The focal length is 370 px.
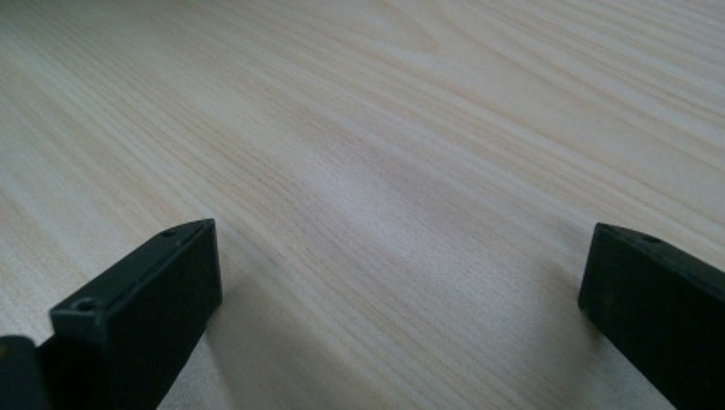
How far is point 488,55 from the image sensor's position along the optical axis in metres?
0.14

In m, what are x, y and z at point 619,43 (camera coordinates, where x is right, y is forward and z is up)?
(0.098, 0.141, 0.062)

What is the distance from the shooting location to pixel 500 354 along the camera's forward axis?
0.09 metres

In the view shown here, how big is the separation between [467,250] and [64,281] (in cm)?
11.0

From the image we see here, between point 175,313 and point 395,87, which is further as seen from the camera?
point 395,87

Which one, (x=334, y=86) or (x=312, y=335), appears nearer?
(x=312, y=335)

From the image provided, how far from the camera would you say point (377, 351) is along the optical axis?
9.2 centimetres

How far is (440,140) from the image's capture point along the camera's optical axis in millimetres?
120

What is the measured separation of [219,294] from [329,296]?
0.03m

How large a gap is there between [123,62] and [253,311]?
10.8cm

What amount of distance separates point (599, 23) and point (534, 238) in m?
0.10

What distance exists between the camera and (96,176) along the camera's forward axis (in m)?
0.11

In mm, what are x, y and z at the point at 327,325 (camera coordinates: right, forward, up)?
(-9, 94, -31)

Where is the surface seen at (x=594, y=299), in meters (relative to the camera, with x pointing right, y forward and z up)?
(0.053, 0.084, -0.022)

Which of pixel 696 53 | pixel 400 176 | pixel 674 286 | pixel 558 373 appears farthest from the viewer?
pixel 696 53

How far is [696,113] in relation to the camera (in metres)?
0.12

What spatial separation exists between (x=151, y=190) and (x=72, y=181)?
0.03 meters

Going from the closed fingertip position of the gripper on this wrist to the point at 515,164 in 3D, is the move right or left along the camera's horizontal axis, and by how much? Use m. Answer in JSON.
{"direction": "right", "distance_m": 0.039}

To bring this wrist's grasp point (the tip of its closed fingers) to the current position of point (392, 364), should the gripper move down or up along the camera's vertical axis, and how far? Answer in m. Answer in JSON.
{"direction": "down", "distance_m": 0.032}

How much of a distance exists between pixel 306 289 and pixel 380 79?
0.256 feet

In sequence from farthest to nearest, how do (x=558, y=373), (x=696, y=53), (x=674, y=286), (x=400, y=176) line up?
(x=696, y=53) > (x=400, y=176) > (x=558, y=373) > (x=674, y=286)

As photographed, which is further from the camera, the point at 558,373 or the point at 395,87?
the point at 395,87

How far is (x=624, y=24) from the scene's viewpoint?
145mm

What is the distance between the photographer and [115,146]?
0.12 metres

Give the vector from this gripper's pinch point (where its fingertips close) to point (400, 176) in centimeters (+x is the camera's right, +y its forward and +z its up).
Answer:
(0.3, 0.2, 1.5)

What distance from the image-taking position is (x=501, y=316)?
0.10 m

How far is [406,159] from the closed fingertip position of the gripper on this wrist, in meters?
0.02
